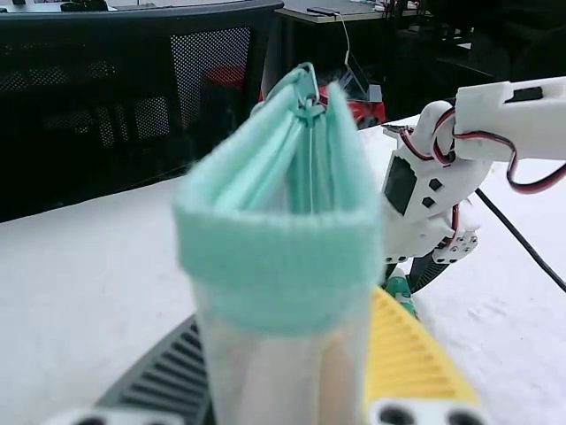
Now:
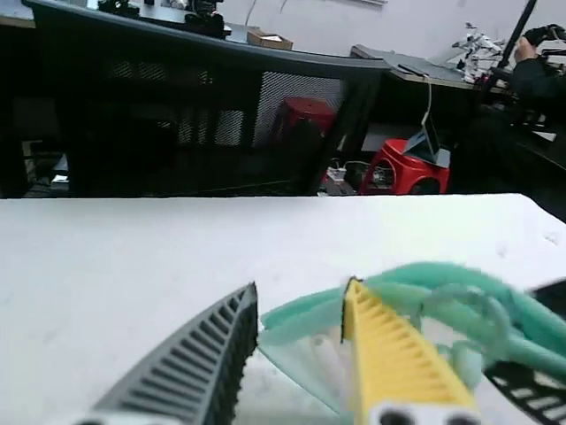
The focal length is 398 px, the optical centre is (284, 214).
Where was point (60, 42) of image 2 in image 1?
out of view
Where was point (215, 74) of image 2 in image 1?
[117, 62]
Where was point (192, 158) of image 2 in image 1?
[123, 158]
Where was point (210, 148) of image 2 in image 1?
[141, 143]
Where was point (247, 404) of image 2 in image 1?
hidden
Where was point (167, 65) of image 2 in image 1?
[61, 65]
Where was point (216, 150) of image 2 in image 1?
[145, 143]
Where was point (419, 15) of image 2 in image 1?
out of view
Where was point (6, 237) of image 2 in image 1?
out of view
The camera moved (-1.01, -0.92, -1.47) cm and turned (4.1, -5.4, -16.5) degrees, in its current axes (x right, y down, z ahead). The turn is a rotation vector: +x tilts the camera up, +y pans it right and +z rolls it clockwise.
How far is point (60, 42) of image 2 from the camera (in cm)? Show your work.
Match in image 1: out of view, so can't triangulate
Depth ≈ 50.1 cm
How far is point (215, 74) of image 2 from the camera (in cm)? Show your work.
Match in image 1: (117, 62)
Lens distortion: small
With the camera's turn undone = (117, 62) rotated by (-4.1, 5.4, 16.5) degrees = (206, 64)
Parallax in y = 64 - 74 = -10 px
Pixels from centre = 64 - 214 = -150 px
Depth = (focal length * move down - pixels from centre * move ahead) / parallax = (398 * (-0.92) - (-150) * (-1.47)) / (-10) = (-366.16 - 220.5) / (-10) = -586.66 / (-10) = 58.7 cm
